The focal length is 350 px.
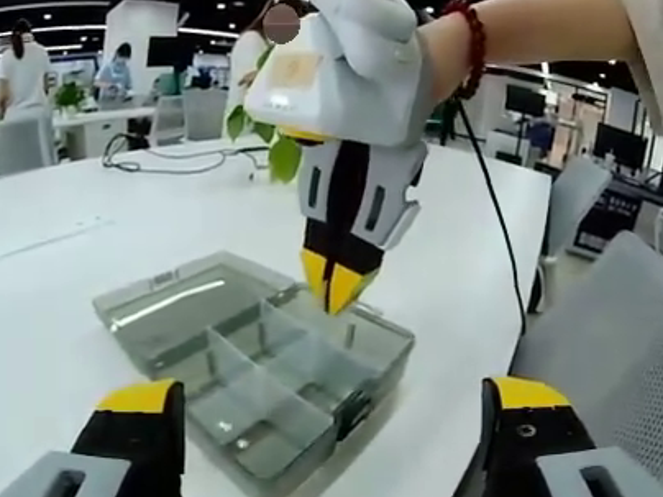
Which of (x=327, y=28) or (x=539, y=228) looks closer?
(x=327, y=28)

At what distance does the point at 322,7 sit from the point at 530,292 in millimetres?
442

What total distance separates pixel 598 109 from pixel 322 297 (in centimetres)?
623.7

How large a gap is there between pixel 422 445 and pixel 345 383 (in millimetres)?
73

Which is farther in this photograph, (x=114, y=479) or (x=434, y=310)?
(x=434, y=310)

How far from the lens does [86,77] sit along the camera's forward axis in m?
4.101

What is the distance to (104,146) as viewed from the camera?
7.329ft

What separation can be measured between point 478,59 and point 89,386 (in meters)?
0.353

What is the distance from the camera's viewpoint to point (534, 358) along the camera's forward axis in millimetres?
275

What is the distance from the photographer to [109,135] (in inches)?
88.36

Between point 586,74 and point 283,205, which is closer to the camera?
point 283,205

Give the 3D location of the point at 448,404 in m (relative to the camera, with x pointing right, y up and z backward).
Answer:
(0.093, -0.125, -0.245)

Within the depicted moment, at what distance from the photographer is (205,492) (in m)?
0.159

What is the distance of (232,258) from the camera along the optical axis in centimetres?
36.2

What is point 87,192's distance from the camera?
59.4cm

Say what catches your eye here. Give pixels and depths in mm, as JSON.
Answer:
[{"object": "box", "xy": [289, 405], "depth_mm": 190}]

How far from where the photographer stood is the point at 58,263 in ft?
1.145

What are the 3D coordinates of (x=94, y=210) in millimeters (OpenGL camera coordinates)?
(-427, 63, -514)
